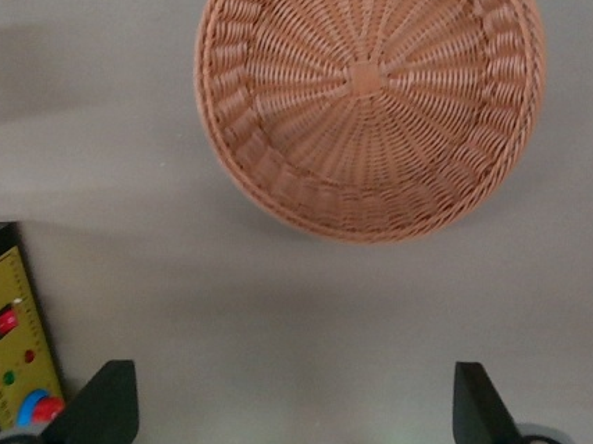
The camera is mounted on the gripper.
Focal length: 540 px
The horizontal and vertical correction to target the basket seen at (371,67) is 4.3 centimeters to the right and 11.4 centimeters up.
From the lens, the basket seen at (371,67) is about 48.8 centimeters away.
